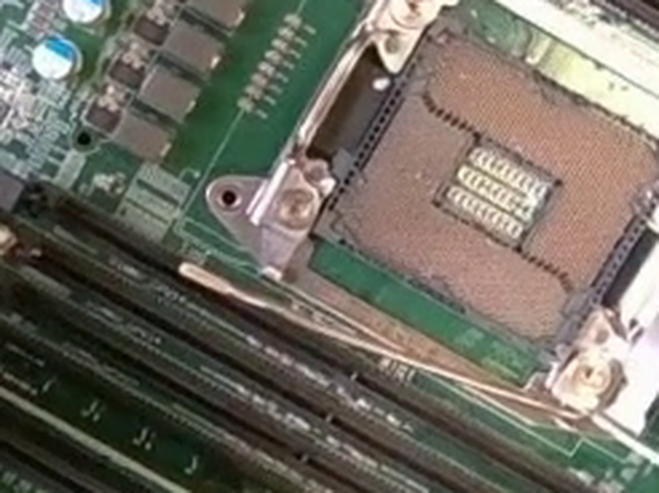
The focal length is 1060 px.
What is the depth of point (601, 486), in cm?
22.1
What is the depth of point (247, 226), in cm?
21.9
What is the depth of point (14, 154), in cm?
22.1
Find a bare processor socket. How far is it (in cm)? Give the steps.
Pixel: (499, 183)
Edge pixels: (379, 124), (622, 259)
Span in the image = √((622 - 379)² + (259 - 124)²) = 278 px
True span ≈ 5.7 cm
Distance from the camera = focal length · true span / span in the image = 1060 · 5.7 / 278 = 21.7 cm
